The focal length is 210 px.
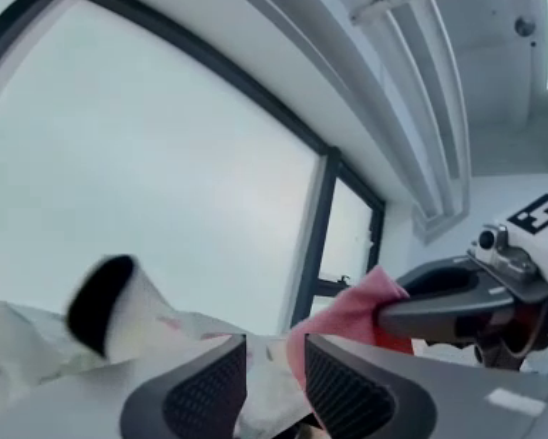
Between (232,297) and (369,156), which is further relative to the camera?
(369,156)

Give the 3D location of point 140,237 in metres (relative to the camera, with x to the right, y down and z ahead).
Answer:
(-0.480, 0.060, 0.703)

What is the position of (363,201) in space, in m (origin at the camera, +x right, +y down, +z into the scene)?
(0.743, -0.153, 1.707)

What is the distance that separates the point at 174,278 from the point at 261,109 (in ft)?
2.99

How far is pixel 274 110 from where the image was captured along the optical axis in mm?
1064

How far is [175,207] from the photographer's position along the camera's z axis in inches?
31.23

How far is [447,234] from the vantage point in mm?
2192

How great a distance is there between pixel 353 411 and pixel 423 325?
0.10 m

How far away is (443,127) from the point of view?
128.6 cm

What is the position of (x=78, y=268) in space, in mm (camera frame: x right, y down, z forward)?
(-648, 155, 564)

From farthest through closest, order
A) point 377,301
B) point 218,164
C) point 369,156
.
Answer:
1. point 369,156
2. point 218,164
3. point 377,301

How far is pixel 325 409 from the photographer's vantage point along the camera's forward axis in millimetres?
74

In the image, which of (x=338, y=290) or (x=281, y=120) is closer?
(x=281, y=120)

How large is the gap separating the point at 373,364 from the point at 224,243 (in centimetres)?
90.6

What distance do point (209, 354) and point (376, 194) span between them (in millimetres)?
1937

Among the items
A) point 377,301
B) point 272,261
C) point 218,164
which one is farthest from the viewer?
point 272,261

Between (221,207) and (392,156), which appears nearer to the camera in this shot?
(221,207)

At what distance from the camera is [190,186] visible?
831mm

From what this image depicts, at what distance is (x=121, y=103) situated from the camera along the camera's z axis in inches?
25.55

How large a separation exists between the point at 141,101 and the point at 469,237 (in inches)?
123.64

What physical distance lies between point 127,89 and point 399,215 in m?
2.07

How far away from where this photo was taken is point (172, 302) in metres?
0.77

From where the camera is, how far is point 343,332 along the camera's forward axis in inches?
5.91
